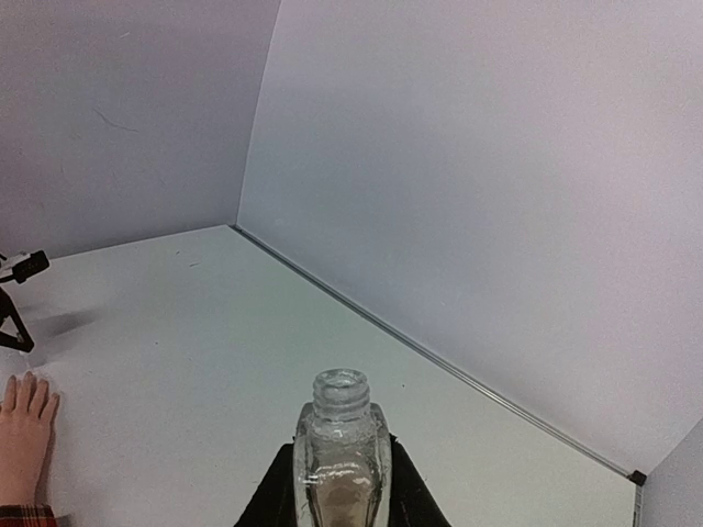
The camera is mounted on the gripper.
In this image, which is closer: the point at column 609, row 158 or the point at column 266, row 499? the point at column 266, row 499
Now find how far the point at column 435, row 317 is from the point at column 266, row 499. [cm] Round it. Spell it out. sixty-seven centimetres
the depth at the point at column 335, row 20, in cm? Round it. Spell it out. seventy-one centimetres
Looking at this photo, what's the depth of the point at column 378, row 404, in cm? Round it. Spell it out. fifty-four centimetres
